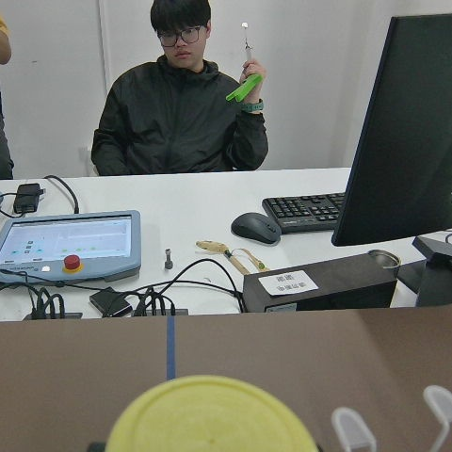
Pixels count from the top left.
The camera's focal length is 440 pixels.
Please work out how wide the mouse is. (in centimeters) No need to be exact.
Approximately 6 cm
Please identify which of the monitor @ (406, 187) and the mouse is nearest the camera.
The monitor
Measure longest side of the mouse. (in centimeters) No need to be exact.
Approximately 10 cm
